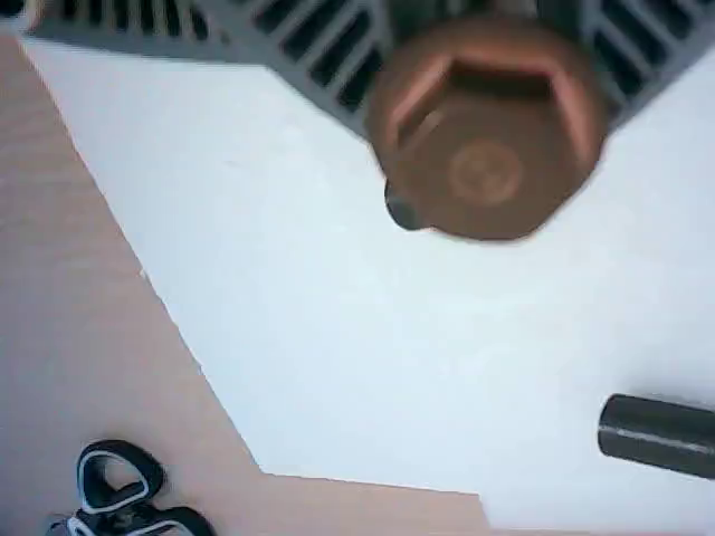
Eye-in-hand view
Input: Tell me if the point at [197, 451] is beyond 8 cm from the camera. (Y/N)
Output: Y
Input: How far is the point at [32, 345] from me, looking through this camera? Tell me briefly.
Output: I'd say 19.8 cm.
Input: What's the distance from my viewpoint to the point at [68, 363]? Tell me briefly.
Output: I'd estimate 19.7 cm.
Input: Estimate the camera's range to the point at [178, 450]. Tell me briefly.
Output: Roughly 19.5 cm from the viewpoint.
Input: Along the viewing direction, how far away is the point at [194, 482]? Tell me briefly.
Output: 19.5 cm.
